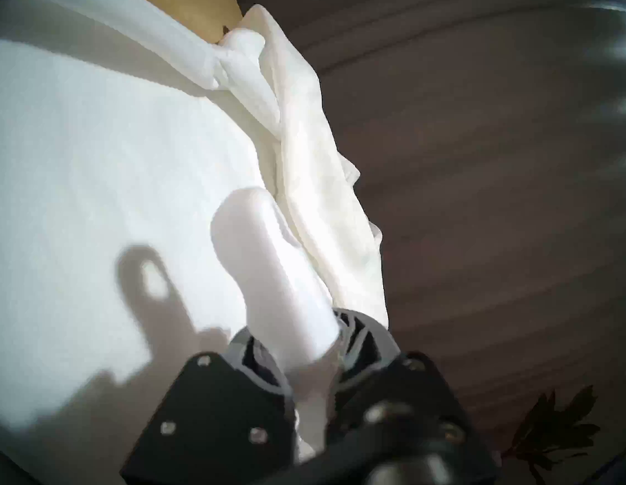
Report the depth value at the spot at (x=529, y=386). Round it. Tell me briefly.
The spot at (x=529, y=386) sits about 106 centimeters away.
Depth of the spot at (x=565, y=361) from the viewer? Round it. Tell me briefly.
Maybe 98 centimeters.
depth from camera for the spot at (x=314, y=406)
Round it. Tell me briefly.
Estimated at 9 centimeters.
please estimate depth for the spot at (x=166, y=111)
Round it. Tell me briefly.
Its depth is about 14 centimeters.
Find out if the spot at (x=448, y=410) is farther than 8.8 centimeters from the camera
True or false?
False
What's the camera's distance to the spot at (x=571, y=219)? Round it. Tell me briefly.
The depth is 84 centimeters.
